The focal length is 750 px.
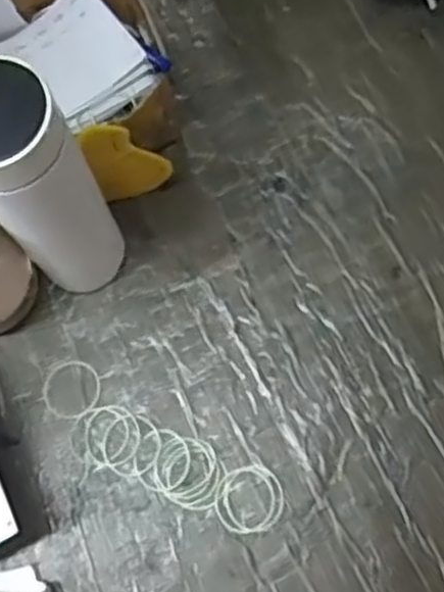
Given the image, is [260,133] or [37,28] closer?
[37,28]

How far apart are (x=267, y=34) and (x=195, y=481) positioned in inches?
14.46

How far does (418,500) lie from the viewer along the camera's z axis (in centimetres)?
52.5

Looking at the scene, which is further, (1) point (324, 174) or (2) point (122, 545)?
(1) point (324, 174)

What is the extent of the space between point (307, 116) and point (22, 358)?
0.294m

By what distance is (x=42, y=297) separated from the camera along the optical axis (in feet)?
1.875

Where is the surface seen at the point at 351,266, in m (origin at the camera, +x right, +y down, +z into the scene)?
(0.098, -0.023, 0.566)

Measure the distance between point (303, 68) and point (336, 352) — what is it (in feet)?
0.788

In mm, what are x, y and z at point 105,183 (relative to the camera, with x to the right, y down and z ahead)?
(-82, -80, 521)

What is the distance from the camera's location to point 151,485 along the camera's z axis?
534mm

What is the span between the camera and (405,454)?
0.532 m

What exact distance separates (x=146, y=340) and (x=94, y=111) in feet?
0.566

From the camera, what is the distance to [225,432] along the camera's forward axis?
0.541 meters

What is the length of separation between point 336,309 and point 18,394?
0.242 metres

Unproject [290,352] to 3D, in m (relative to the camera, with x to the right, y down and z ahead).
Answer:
(0.050, 0.040, 0.553)

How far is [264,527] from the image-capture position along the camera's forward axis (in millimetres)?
526

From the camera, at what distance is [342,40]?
61.8 centimetres

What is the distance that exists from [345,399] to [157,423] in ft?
0.443

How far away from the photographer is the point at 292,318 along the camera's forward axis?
0.559m

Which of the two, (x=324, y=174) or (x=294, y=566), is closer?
(x=294, y=566)

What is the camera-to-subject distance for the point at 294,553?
0.521 metres
